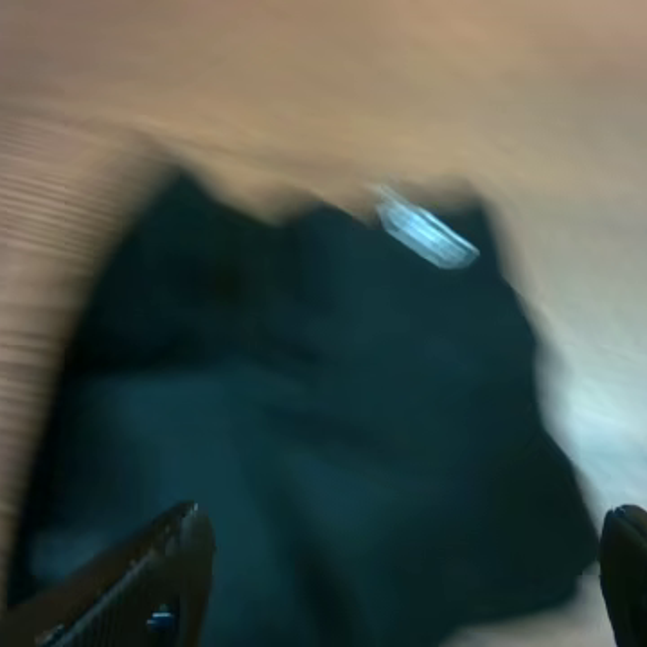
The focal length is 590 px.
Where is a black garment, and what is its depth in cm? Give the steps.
Location: (295, 385)
Edges: (59, 396), (557, 448)
Size in the image = √((557 − 59)² + (448 − 396)²) = 501 px
Actual size ≈ 24.6 cm
Distance = focal length × actual size ÷ size in the image = 590 × 24.6 ÷ 501 = 29.0 cm
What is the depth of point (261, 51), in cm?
35.6
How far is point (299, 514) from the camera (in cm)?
25.6
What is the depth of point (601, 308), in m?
0.269
